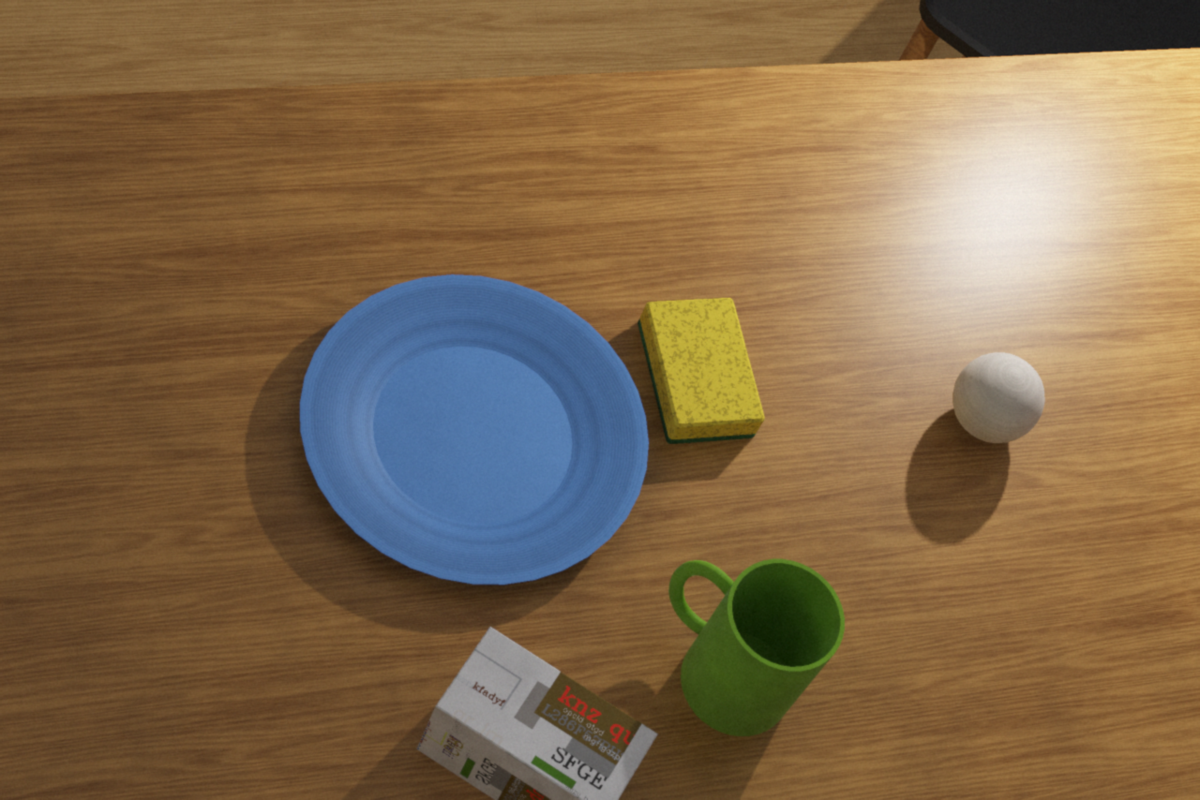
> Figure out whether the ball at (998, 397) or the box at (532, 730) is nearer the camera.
The box is closest.
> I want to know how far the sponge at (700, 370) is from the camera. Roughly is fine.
Roughly 1.5 m from the viewpoint.
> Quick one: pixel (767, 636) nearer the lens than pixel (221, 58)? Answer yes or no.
yes
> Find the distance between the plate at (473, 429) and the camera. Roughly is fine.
Close to 1.5 m.
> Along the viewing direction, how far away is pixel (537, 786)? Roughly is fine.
The depth is 1.3 m.
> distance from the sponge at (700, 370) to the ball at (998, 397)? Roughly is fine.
They're about 0.2 m apart.
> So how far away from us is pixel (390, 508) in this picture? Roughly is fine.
About 1.4 m.
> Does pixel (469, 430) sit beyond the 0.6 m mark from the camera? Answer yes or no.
yes
